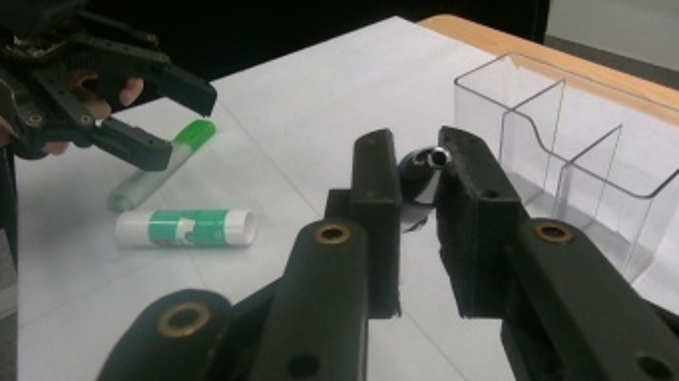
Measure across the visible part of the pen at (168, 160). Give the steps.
Real size ≈ 12.0 cm
Endpoints: (111, 210), (212, 122)
Size in the image = √((212 − 111)² + (210 − 122)²) = 134 px
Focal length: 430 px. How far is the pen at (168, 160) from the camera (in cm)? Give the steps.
Distance from the camera = focal length × real size ÷ size in the image = 430 × 12.0 ÷ 134 = 38.5 cm
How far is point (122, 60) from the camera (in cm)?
28.9
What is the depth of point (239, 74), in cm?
53.8
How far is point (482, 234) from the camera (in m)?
0.08
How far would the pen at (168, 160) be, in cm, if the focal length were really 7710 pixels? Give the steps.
Distance from the camera = focal length × real size ÷ size in the image = 7710 × 12.0 ÷ 134 = 690.4 cm
